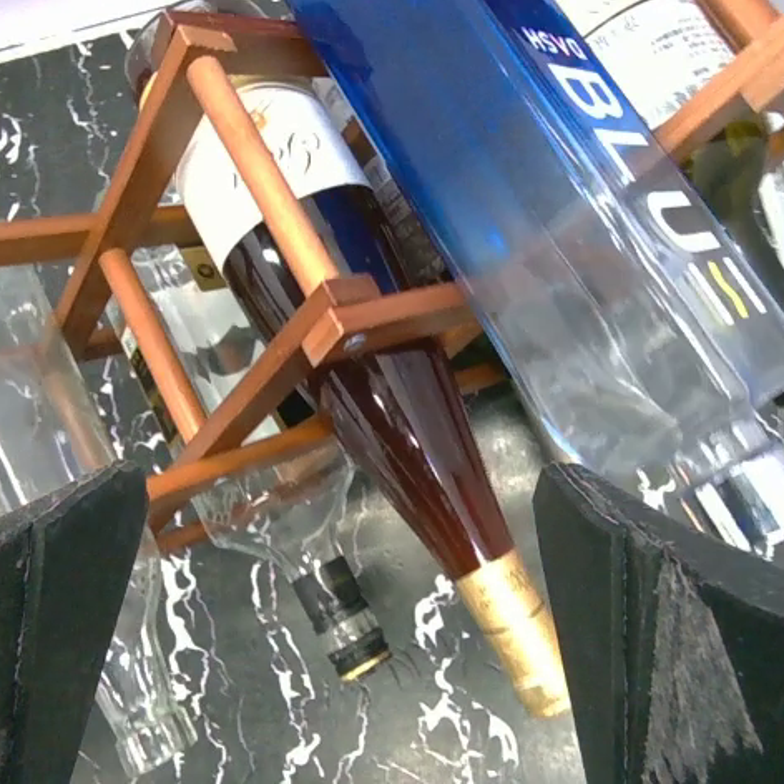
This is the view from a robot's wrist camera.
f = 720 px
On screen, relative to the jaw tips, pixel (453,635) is lower.
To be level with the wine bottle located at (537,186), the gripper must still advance 9.7 cm.
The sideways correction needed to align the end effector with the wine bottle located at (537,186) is 5.5 cm right.
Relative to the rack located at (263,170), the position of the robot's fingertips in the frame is lower.
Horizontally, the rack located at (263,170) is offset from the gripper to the left.
